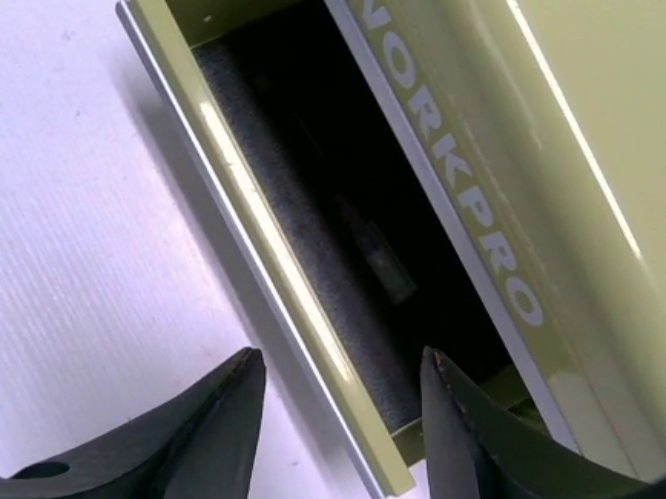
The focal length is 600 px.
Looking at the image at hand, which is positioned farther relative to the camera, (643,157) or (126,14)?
(126,14)

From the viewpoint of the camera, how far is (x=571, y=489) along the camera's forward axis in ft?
0.21

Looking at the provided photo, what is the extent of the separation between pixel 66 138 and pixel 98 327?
100 millimetres

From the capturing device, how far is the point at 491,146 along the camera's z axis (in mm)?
161

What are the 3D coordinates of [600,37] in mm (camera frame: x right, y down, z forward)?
(65, -52, 147)

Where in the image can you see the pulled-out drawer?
(278, 214)

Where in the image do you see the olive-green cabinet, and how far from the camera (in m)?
[613, 151], 0.144 m

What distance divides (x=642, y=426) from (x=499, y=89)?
0.10 meters

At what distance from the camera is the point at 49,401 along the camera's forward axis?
0.31 meters

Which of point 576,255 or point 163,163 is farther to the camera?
point 163,163

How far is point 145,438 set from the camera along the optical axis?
89mm

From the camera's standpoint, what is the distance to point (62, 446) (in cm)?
30.6

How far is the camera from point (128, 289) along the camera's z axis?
321 mm

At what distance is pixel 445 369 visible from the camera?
0.13 meters

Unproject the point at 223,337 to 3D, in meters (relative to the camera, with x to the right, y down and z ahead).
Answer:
(-0.059, 0.047, 0.326)

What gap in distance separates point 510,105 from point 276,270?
5.22 inches

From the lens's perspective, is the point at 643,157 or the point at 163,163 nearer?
the point at 643,157

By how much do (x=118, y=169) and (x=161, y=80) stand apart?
0.08 meters

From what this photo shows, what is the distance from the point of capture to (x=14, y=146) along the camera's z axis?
32.0 centimetres
